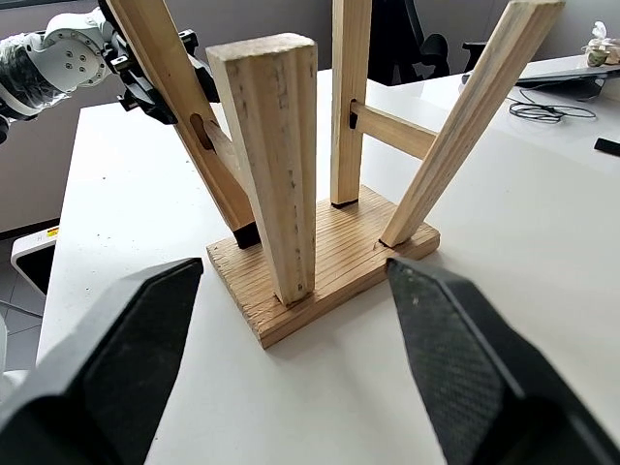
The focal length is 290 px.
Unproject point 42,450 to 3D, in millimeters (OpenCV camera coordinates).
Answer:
(-44, 34, 48)

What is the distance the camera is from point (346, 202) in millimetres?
356

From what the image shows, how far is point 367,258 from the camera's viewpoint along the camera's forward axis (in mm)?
287

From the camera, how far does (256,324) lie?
23.6 centimetres

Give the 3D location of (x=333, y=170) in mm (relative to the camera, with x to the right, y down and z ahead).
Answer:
(33, -88, 329)

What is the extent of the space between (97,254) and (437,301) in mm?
392

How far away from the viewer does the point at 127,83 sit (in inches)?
9.74

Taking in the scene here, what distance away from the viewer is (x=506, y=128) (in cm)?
56.4

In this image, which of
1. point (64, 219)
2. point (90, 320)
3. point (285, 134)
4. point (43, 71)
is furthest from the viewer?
point (64, 219)

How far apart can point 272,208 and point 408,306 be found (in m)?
0.112

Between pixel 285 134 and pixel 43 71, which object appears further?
pixel 43 71

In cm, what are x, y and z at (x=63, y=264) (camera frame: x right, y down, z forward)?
(-27.8, 1.8, 34.0)

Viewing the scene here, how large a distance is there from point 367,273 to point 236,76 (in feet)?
0.652

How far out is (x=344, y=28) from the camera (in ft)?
0.783

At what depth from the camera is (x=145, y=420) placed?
2.69 inches

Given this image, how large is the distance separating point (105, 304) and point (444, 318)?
0.076 m

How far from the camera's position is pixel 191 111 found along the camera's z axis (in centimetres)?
24.7

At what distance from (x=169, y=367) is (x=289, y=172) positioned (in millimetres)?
116

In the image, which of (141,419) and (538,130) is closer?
(141,419)

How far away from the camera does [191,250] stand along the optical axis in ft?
1.137

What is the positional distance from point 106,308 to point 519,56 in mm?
208

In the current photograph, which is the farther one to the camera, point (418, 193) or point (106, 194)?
point (106, 194)

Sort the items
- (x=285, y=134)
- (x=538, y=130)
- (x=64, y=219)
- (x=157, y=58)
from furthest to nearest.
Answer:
(x=538, y=130) > (x=64, y=219) > (x=157, y=58) > (x=285, y=134)
